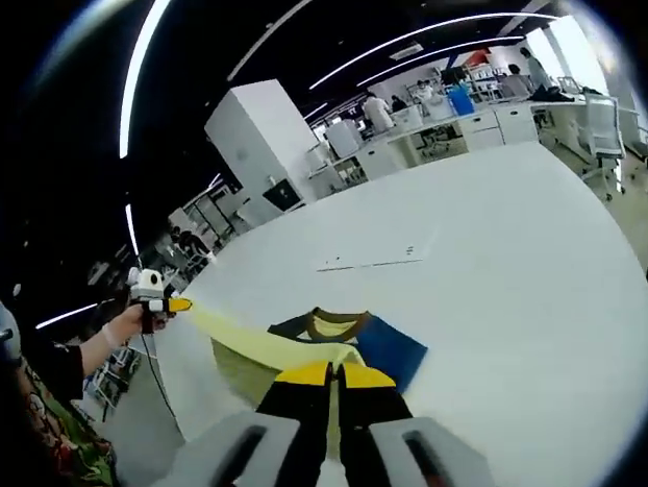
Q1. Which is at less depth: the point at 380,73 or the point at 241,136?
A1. point at 241,136

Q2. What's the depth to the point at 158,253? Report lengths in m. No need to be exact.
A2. 4.8

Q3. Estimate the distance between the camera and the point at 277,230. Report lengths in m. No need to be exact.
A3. 1.2

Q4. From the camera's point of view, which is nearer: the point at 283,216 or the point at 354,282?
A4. point at 354,282

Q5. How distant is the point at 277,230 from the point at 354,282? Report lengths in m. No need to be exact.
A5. 0.8

